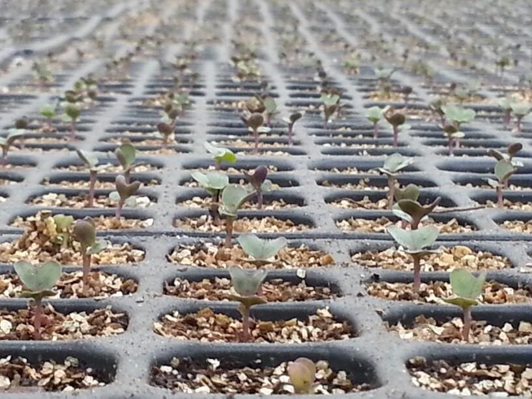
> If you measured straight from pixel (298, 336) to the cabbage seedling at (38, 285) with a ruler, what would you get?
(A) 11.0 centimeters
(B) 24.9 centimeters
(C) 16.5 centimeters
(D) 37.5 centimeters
A
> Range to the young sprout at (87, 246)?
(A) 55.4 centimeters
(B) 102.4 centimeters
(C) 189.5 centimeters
A
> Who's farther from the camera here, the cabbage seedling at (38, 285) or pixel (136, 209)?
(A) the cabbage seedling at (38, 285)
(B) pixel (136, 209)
B
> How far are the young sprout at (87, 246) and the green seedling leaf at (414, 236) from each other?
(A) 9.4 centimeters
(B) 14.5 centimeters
B
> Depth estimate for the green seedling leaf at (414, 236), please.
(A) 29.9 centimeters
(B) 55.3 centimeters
B
